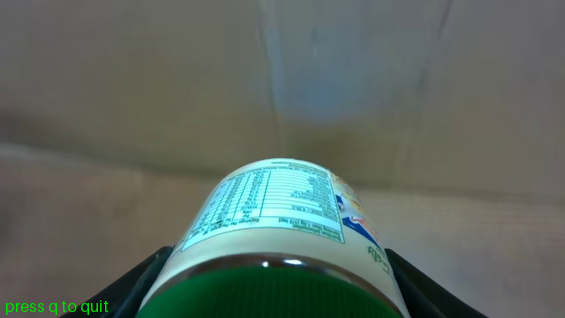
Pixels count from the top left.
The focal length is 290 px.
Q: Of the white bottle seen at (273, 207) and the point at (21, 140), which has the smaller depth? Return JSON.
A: {"answer": "white bottle seen at (273, 207)"}
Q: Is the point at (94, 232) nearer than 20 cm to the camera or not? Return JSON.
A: {"answer": false}
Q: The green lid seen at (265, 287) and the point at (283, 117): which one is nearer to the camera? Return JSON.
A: {"answer": "green lid seen at (265, 287)"}
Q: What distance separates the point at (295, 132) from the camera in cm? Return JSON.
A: {"answer_cm": 35}
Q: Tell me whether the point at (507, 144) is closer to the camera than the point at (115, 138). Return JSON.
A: {"answer": true}
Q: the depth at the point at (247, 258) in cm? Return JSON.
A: {"answer_cm": 6}
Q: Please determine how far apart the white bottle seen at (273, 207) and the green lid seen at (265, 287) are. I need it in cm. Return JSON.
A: {"answer_cm": 2}
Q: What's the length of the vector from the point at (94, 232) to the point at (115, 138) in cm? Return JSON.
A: {"answer_cm": 14}
